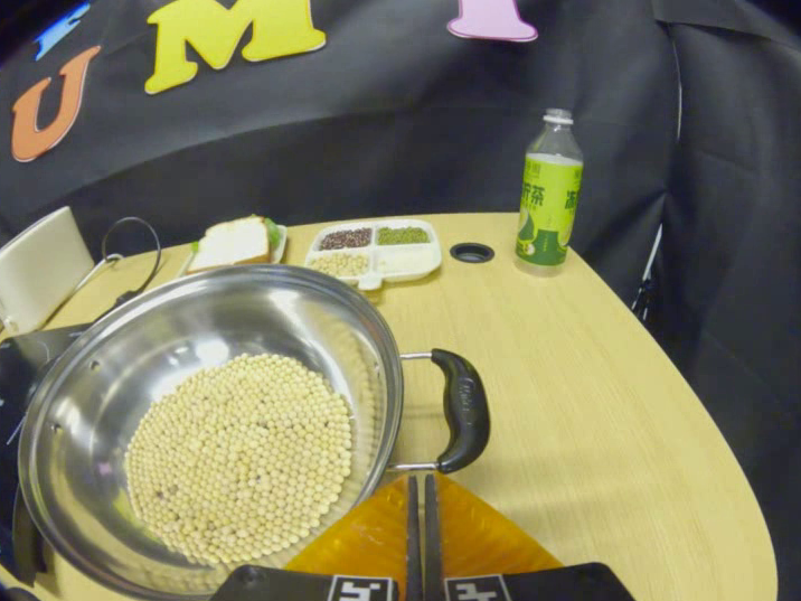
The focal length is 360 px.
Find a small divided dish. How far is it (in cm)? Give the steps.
Pixel: (365, 262)
Edge pixels: (304, 261), (440, 248)
Apparent size = sqrt((440 - 304)**2 + (261 - 248)**2) = 137 px
True size ~ 16.5 cm
Distance = focal length * true size / apparent size = 360 * 16.5 / 137 = 43.4 cm
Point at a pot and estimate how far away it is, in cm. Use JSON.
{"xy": [226, 312], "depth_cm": 27.4}
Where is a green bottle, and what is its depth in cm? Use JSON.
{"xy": [554, 153], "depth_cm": 29.6}
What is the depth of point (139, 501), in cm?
17.1
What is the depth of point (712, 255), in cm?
53.5
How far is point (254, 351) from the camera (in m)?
0.282
